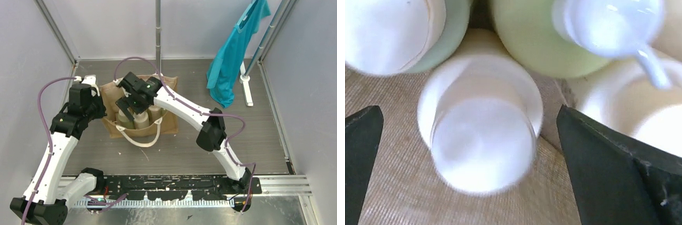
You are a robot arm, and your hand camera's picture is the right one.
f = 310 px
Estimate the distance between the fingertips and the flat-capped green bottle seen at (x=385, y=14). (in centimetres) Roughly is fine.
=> 6
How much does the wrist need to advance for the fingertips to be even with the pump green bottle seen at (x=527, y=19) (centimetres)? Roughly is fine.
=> 4
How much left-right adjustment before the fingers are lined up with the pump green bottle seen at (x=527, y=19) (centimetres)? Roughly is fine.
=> right by 3
